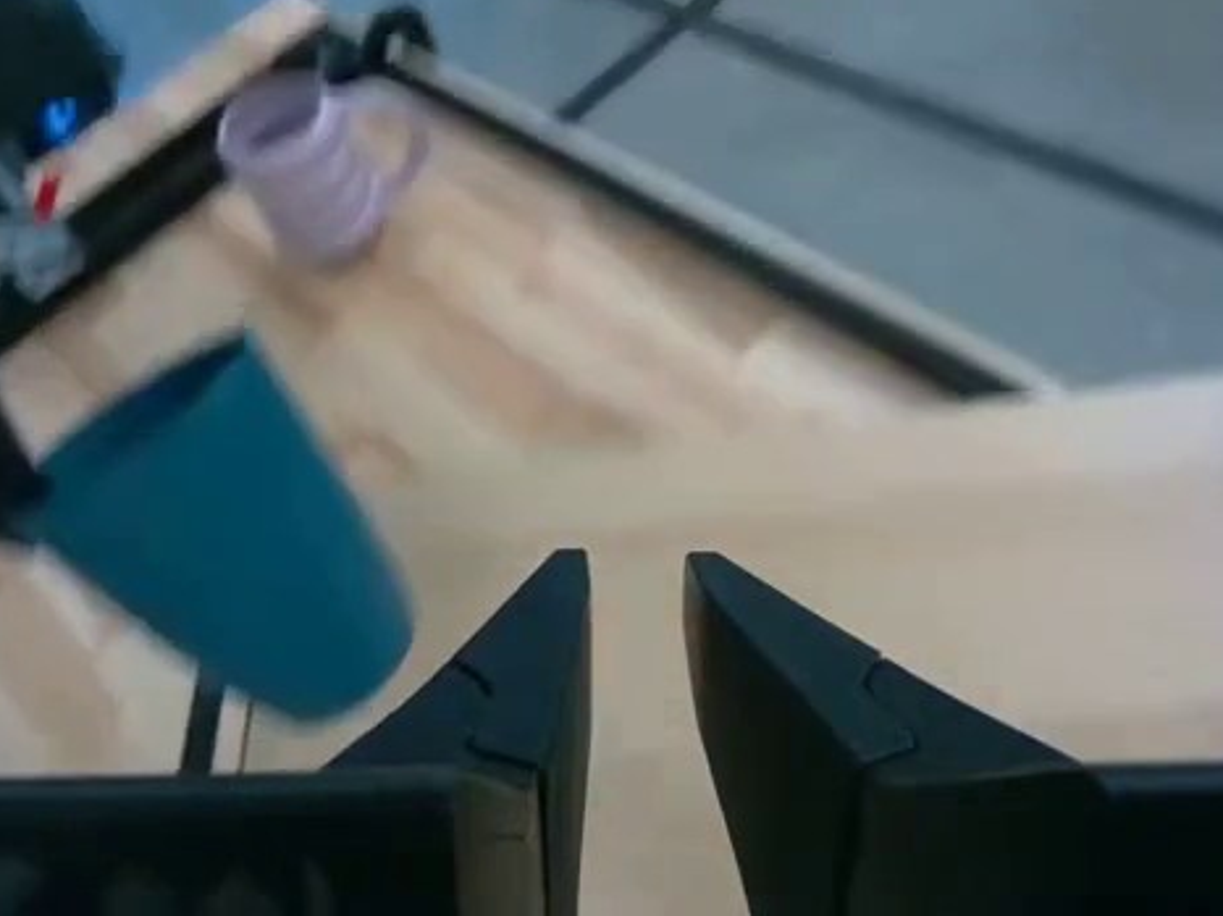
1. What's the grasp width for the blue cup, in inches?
2.5
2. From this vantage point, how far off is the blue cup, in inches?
8.3
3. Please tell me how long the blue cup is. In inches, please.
4.2
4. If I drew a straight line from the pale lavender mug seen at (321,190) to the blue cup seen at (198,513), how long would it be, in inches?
16.8
